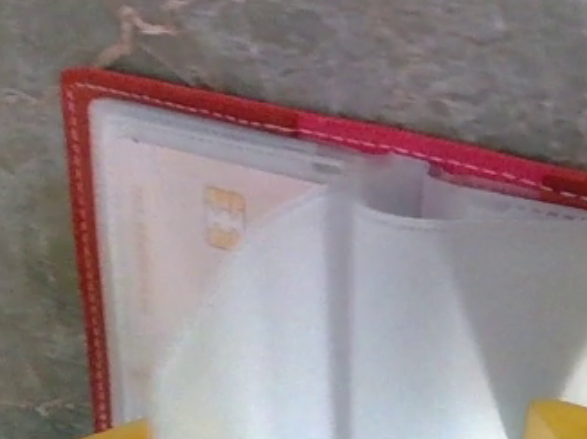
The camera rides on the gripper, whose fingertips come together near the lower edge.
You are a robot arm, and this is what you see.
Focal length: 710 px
- Determine the axial distance between the fingertips and the card holder @ 510,180.
- 23 millimeters.
- Determine the axial distance between the fingertips and the pale credit card @ 207,256.
(1) 28 millimeters
(2) 74 millimeters
(3) 46 millimeters
(4) 17 millimeters
- 3
- Work out how far left or right the pale credit card @ 207,256 is from the claw.
(1) 32 millimeters to the right
(2) 32 millimeters to the left
- 2
- Does the hand's line of travel pass the card holder @ 510,180 at a distance of 44 millimeters or less?
(1) No
(2) Yes
- 2
